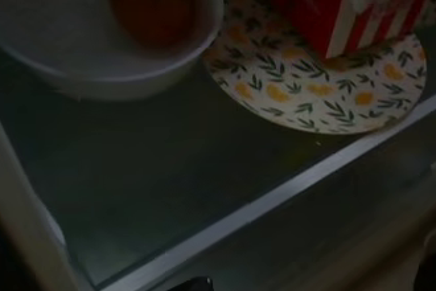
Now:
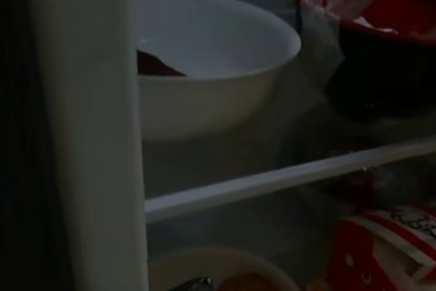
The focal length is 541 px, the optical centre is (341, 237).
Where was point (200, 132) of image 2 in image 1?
out of view
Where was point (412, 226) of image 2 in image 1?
out of view
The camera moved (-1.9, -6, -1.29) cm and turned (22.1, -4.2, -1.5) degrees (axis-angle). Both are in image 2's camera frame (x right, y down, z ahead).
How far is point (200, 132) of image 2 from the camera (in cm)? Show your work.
Same point in image 1: out of view, so can't triangulate
Estimated depth ≈ 21.6 cm
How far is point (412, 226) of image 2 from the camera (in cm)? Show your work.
Same point in image 1: out of view, so can't triangulate
Estimated depth ≈ 38.4 cm
